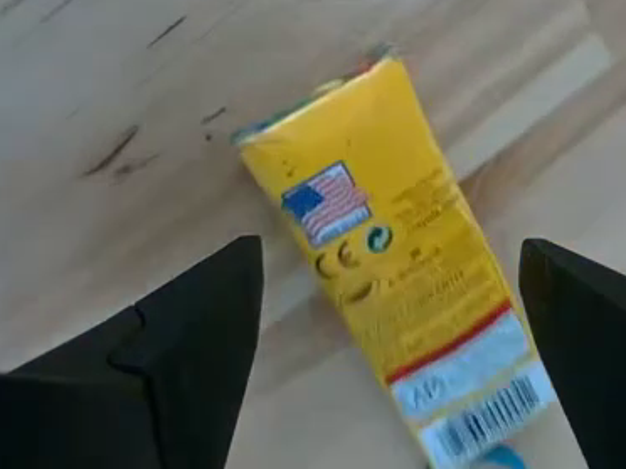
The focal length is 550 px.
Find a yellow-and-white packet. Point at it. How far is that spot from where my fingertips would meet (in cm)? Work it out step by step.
Where the fingertips would meet: pixel (388, 266), depth ~ 11.0 cm
Yellow-and-white packet: pixel (403, 268), depth ~ 11.1 cm
Ahead = object depth - fingertip depth = 11.1 - 11.0 = 0.1 cm
Right of the fingertips ~ 0.3 cm
Down from the fingertips ~ 0.1 cm
Straight-line distance = sqrt(ahead**2 + right**2 + down**2) = sqrt(0.1**2 + 0.3**2 + 0.1**2) = 0.3 cm
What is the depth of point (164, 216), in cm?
11.2
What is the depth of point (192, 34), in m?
0.106
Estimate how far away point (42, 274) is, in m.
0.109
